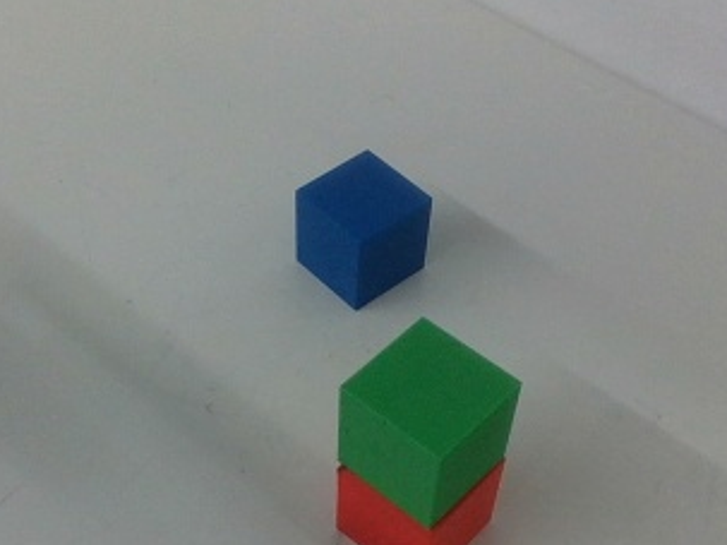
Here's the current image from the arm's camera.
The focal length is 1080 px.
Q: Of the two, the red cube seen at 413,526 and the blue cube seen at 363,224, which one is farther back?
1: the red cube
2: the blue cube
A: 2
Q: Work out how far the green cube seen at 430,418 is from the camera's viewpoint.
1: 39.9 cm
2: 63.3 cm
A: 1
Q: Judging by the image, how wide do you think the blue cube seen at 363,224 is?
1: 10.1 cm
2: 14.4 cm
3: 7.0 cm
4: 4.9 cm
A: 3
Q: Say how far the blue cube seen at 363,224 is from the green cube seen at 430,418.
1: 8.5 cm
2: 35.6 cm
3: 17.4 cm
A: 3
